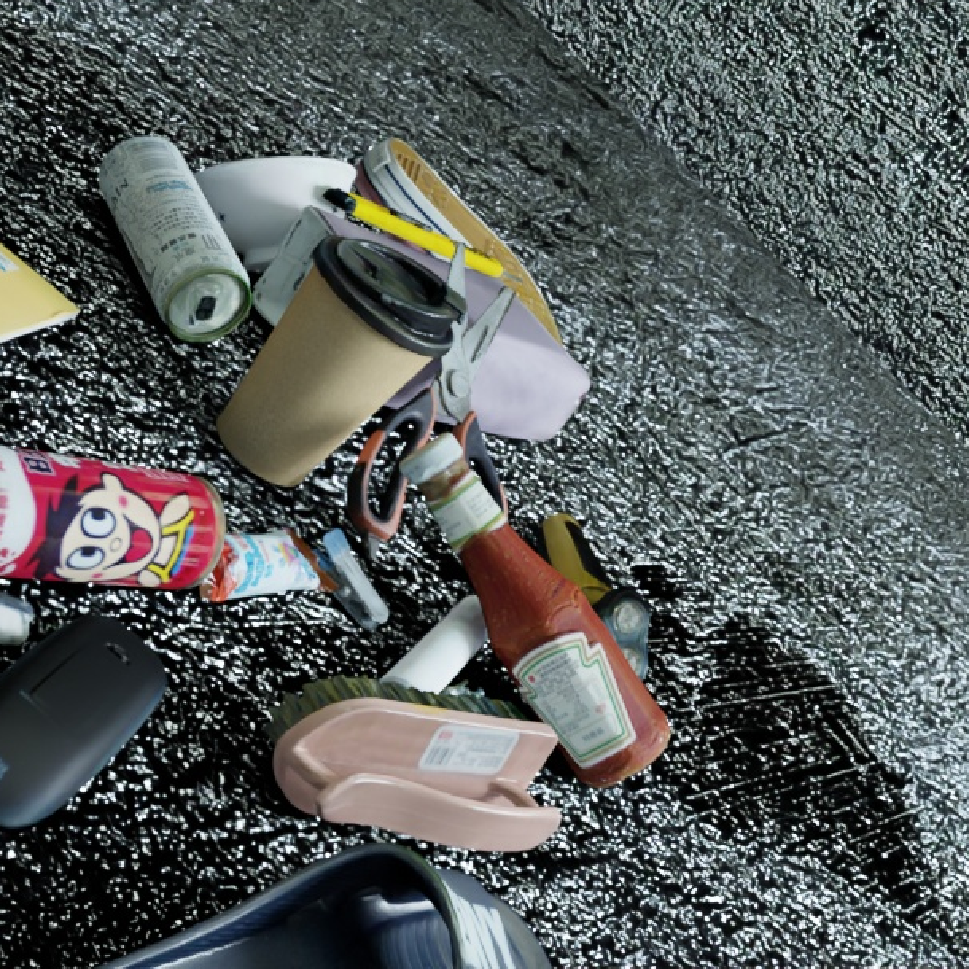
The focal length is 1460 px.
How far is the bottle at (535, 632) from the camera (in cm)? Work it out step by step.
Edge pixels: (421, 446), (636, 771)
Physical span parallel to the image plane: about 21.1 cm
Span in pixels = sqrt((636 - 421)^2 + (771 - 446)^2) = 390 px
Distance from the camera = focal length * physical span / span in pixels = 1460 * 21.1 / 390 = 79.0 cm
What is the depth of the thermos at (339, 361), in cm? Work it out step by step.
Edge pixels: (405, 254), (273, 484)
Physical span parallel to the image plane: about 14.9 cm
Span in pixels = sqrt((405 - 273)^2 + (484 - 254)^2) = 265 px
Distance from the camera = focal length * physical span / span in pixels = 1460 * 14.9 / 265 = 82.1 cm
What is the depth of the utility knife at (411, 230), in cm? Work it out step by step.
Edge pixels: (323, 193), (502, 275)
Physical span parallel to the image plane: about 13.8 cm
Span in pixels = sqrt((502 - 323)^2 + (275 - 193)^2) = 197 px
Distance from the camera = focal length * physical span / span in pixels = 1460 * 13.8 / 197 = 102.3 cm
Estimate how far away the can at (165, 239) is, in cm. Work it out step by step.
Edge pixels: (125, 140), (224, 336)
Physical span parallel to the image plane: about 13.8 cm
Span in pixels = sqrt((224 - 125)^2 + (336 - 140)^2) = 220 px
Distance from the camera = focal length * physical span / span in pixels = 1460 * 13.8 / 220 = 91.6 cm
